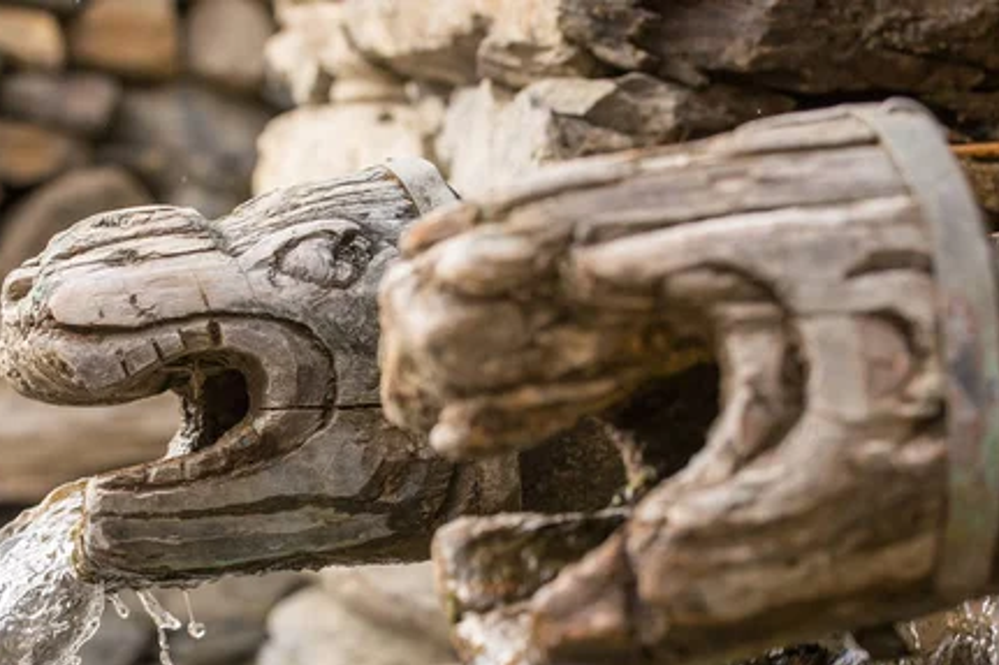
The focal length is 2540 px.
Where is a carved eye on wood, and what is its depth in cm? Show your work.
Position in the image: (325, 258)
Edges: (274, 265), (372, 253)
Size in pixels = √((372 − 274)² + (265 − 253)²) = 99 px
Physical size ≈ 5.4 cm
Distance = focal length × physical size / size in pixels = 2540 × 5.4 / 99 = 138.5 cm
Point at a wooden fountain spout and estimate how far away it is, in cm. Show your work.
Position in the image: (244, 383)
Edges: (54, 239), (434, 527)
Size in pixels = √((434 − 54)² + (527 − 239)²) = 477 px
Physical size ≈ 26.3 cm
Distance = focal length × physical size / size in pixels = 2540 × 26.3 / 477 = 140.0 cm
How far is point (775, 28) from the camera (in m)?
1.56
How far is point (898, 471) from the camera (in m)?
1.10
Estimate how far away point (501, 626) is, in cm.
116.9
